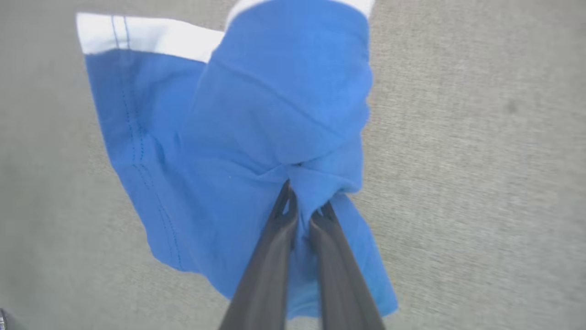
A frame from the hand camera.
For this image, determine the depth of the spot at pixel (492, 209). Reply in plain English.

The picture puts the spot at pixel (492, 209) at a depth of 13.4 cm.

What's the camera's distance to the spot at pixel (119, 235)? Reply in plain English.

The spot at pixel (119, 235) is at a depth of 18.9 cm.

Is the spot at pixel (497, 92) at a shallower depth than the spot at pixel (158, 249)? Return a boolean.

true

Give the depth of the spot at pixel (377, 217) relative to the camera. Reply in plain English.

The depth of the spot at pixel (377, 217) is 14.6 cm.

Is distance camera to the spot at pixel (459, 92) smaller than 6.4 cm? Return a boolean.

false

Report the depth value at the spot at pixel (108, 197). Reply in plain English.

Measured from the camera, the spot at pixel (108, 197) is 19.5 cm away.

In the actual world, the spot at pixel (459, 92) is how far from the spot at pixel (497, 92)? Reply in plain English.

As the crow flies, the spot at pixel (459, 92) to the spot at pixel (497, 92) is 2.3 cm.

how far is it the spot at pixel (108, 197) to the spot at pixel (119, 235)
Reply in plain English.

The distance from the spot at pixel (108, 197) to the spot at pixel (119, 235) is 3.5 cm.

